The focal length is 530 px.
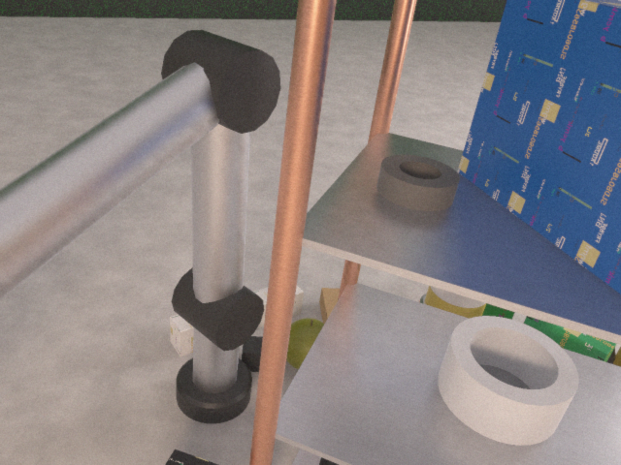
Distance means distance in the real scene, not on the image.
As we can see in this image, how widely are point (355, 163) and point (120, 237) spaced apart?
0.656 meters

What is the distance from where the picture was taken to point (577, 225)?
1.131 ft

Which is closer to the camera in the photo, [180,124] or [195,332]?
[180,124]

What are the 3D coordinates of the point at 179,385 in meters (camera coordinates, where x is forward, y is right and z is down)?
(0.651, -0.160, 0.187)

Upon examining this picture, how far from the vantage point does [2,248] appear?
320mm

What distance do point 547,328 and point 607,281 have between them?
321 mm

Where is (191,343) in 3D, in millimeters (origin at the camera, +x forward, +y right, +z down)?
(737, -165, 154)

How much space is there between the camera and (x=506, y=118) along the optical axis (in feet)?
1.303

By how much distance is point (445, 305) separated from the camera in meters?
0.674

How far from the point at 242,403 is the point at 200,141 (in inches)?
13.41

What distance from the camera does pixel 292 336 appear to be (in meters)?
0.717

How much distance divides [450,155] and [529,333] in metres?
0.182

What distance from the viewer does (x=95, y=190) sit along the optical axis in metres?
0.362

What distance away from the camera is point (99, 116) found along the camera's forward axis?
1474mm

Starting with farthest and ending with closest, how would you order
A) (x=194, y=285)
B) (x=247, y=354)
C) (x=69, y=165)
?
(x=247, y=354), (x=194, y=285), (x=69, y=165)

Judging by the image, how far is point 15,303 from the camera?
2.587 feet

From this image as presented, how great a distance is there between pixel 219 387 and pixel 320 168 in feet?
2.659

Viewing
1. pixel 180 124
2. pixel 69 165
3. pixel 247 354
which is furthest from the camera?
pixel 247 354

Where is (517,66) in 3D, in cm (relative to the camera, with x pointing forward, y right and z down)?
(38.2, 14.9, -12.0)

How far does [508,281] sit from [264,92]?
0.869ft

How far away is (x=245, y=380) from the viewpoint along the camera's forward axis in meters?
0.671

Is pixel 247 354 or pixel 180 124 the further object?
pixel 247 354
